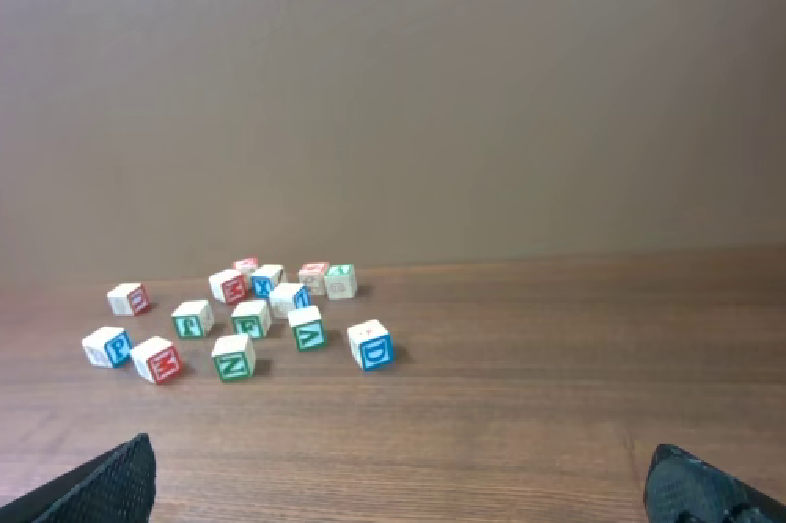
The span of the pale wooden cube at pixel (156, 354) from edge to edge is 39 mm.
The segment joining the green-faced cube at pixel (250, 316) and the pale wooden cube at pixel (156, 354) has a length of 94 mm.
